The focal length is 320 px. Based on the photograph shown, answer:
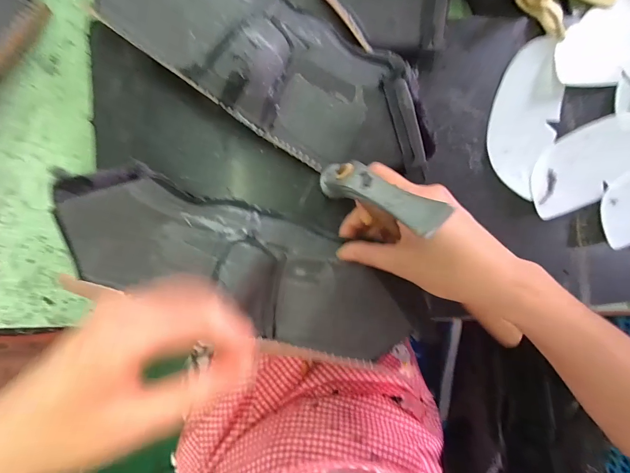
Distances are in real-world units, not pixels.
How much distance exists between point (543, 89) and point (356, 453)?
1.395 ft

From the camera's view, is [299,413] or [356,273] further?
[299,413]

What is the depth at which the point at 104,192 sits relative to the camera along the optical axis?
260 mm

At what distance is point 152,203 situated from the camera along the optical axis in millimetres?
268

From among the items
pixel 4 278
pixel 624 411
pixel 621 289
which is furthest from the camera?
pixel 621 289

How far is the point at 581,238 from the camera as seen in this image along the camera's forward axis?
326mm

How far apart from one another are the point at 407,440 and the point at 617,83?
0.448m

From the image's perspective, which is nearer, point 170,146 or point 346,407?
point 170,146

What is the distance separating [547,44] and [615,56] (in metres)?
0.084

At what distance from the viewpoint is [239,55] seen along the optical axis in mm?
250

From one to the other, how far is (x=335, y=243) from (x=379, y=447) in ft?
0.792

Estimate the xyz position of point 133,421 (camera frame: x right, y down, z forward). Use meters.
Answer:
(-0.089, 0.091, 0.156)

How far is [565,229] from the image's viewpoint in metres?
0.328

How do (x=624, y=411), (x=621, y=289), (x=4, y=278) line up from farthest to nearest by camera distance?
(x=621, y=289) > (x=4, y=278) > (x=624, y=411)

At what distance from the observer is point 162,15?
0.255m

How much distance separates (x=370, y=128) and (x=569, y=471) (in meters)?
0.519

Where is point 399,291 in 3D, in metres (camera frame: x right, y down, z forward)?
(0.074, 0.048, 0.276)

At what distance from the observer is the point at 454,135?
319mm

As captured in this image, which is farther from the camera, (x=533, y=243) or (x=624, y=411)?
(x=533, y=243)

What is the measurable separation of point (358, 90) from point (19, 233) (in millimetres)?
343

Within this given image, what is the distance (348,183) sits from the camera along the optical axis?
0.215 m

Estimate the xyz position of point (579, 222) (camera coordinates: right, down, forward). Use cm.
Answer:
(27.1, -1.4, 32.5)

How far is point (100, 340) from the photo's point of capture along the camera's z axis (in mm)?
145
